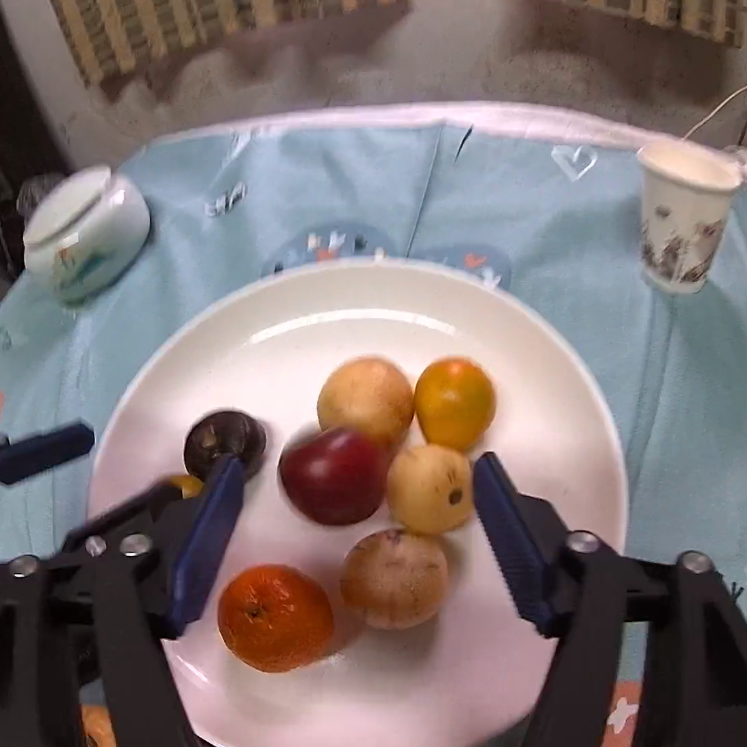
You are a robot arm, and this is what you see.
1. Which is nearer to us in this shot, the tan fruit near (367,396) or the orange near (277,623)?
The orange
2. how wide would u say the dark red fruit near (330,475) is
4.4 cm
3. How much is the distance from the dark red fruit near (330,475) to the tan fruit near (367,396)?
4.3 cm
